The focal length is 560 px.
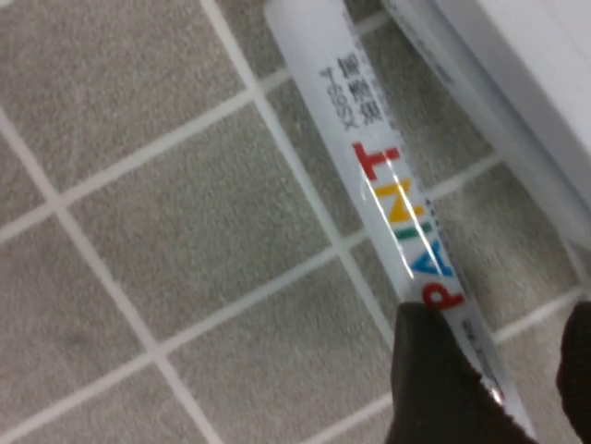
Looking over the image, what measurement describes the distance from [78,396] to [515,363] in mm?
101

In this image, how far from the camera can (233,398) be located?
0.129m

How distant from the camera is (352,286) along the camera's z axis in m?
0.127

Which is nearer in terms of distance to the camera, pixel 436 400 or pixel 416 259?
pixel 436 400

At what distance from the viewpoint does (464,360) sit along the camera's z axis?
88 millimetres

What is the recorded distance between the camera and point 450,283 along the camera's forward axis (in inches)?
4.55

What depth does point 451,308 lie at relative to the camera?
0.116 metres

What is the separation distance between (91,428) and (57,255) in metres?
0.040

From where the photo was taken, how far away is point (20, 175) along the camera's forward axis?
0.116 metres

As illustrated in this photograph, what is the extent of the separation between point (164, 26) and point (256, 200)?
0.040 meters

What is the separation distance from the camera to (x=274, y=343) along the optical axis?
0.418 feet

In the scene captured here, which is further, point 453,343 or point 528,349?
point 528,349

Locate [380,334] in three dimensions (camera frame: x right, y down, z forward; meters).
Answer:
(0.021, 0.024, 0.129)

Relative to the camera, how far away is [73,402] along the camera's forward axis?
0.125 m

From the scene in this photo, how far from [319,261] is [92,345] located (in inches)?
2.09

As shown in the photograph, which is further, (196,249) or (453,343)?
(196,249)

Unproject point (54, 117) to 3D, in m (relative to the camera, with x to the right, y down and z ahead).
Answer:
(-0.048, -0.023, 0.115)

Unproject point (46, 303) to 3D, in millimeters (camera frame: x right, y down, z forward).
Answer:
(-52, 16, 121)

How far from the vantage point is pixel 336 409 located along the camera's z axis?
132 millimetres
